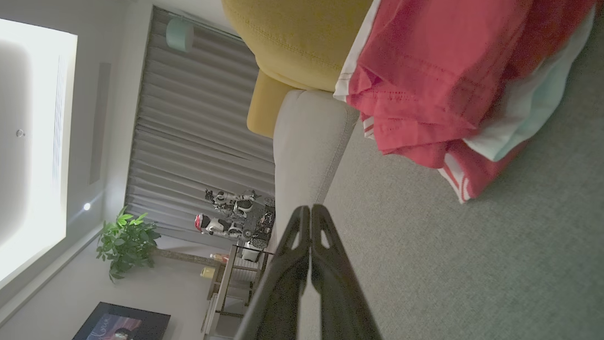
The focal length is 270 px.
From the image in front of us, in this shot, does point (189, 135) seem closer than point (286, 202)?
No

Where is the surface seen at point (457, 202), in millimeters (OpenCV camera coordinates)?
(104, 22, 179)

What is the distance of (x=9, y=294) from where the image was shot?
2439 mm

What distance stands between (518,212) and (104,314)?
3.51 meters

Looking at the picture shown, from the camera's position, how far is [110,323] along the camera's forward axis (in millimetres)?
2510

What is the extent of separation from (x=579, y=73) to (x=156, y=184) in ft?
14.56

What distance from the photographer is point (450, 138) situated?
14.9 centimetres

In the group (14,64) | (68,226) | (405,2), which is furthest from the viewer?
(68,226)

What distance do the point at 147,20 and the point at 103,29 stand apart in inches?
19.63

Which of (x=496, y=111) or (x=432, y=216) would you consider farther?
(x=432, y=216)

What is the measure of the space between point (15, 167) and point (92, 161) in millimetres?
1140

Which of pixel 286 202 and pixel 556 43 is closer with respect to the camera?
pixel 556 43

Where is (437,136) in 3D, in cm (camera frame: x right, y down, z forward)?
(7.6, -1.9, 15.4)

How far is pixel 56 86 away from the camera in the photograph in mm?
2471

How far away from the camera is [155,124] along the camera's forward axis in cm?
374.4

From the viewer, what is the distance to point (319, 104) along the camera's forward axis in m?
0.94

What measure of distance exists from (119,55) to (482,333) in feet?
13.71

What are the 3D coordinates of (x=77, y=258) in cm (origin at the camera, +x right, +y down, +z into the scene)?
(-266.9, 104.9, 315.5)

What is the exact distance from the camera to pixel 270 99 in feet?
9.53

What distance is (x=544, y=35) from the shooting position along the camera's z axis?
0.13 m

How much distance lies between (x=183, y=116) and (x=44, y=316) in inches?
102.73

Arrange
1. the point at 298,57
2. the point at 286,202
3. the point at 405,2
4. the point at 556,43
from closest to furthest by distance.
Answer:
the point at 556,43 < the point at 405,2 < the point at 298,57 < the point at 286,202

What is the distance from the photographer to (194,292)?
3.22 metres
